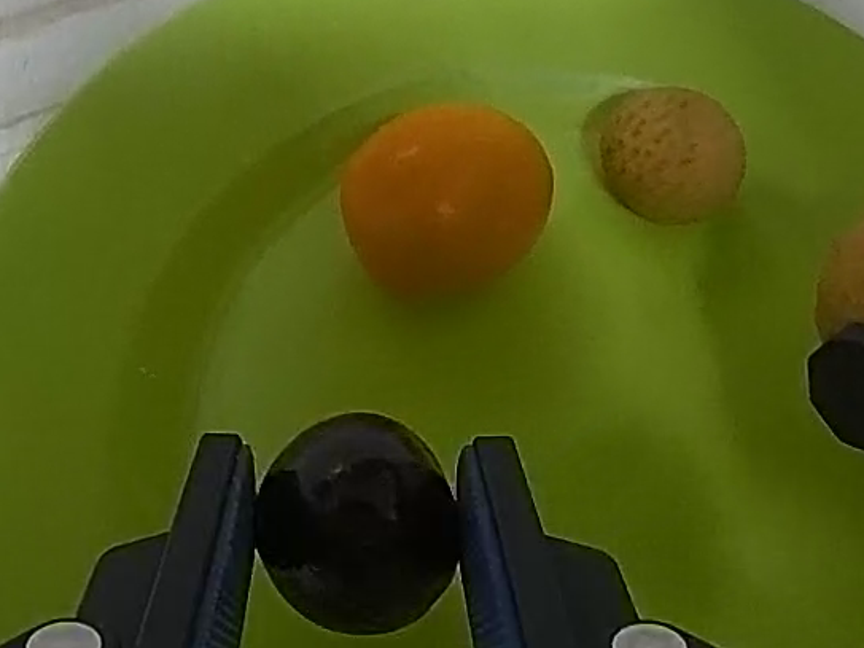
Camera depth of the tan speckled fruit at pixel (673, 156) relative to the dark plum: farther.
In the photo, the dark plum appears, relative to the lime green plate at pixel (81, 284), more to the right.
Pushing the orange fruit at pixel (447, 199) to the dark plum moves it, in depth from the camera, closer
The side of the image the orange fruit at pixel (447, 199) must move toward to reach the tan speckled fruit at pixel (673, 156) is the right.
